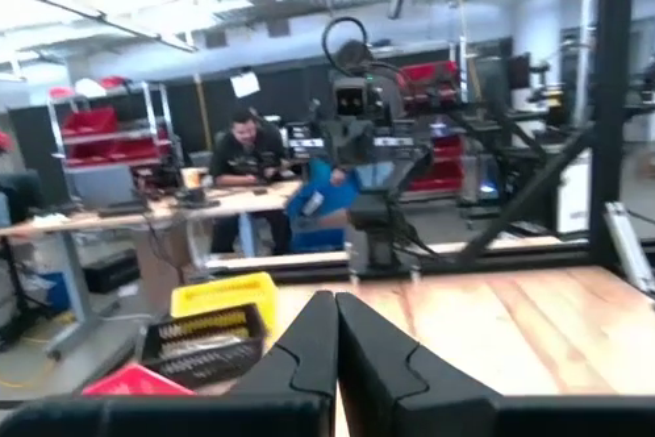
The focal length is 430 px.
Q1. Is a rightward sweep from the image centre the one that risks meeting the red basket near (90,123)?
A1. No.

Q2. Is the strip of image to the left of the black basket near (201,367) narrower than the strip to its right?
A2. Yes.

